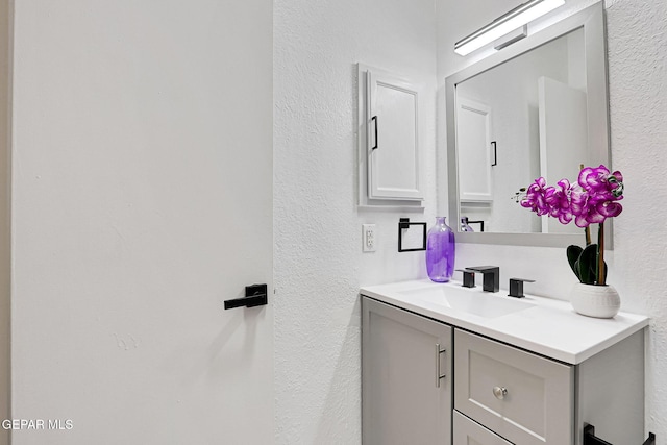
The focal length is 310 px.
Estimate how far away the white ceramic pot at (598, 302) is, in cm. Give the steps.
Opposite edges: (570, 300), (620, 301)
True size ≈ 14.9 cm
Size in pixels = √((620 - 570)² + (301 - 300)²) = 50 px
Depth = focal length · true size / size in pixels = 310 · 14.9 / 50 = 92.4 cm
